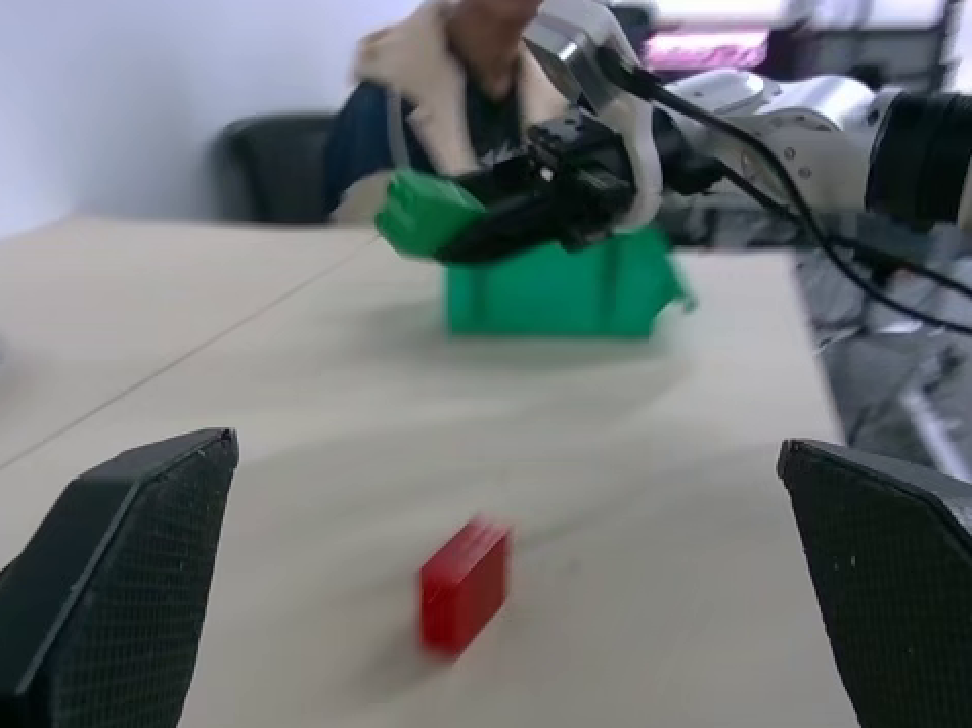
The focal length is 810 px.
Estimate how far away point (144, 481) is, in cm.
7.7
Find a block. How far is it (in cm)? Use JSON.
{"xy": [463, 577], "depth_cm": 27.5}
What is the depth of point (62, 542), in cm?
6.9
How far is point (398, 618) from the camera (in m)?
0.298
